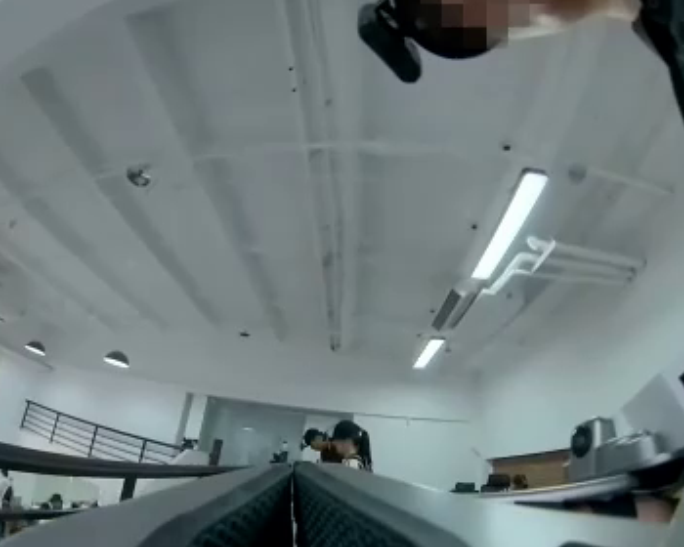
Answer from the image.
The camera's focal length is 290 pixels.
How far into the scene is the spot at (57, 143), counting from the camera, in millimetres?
2245 mm from the camera.
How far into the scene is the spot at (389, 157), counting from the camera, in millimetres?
2490 mm from the camera.
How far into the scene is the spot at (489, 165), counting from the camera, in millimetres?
2417 mm from the camera.
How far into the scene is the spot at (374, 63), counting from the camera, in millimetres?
1886 mm from the camera.
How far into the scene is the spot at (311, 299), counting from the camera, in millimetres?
4733 mm from the camera.
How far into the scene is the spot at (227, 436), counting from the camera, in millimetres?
5526 mm from the camera.
